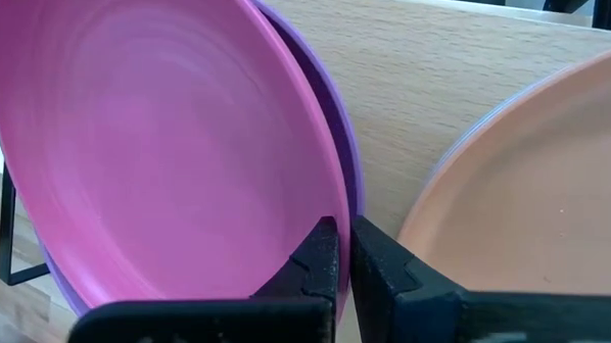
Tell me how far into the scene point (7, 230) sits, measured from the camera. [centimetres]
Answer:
19.3 centimetres.
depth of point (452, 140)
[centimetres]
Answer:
13.2 centimetres.
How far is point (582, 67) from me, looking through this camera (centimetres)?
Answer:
8.2 centimetres.
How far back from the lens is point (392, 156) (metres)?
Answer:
0.142 metres.
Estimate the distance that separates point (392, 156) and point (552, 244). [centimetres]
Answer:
6.4 centimetres.
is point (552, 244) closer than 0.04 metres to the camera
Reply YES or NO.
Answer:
NO.
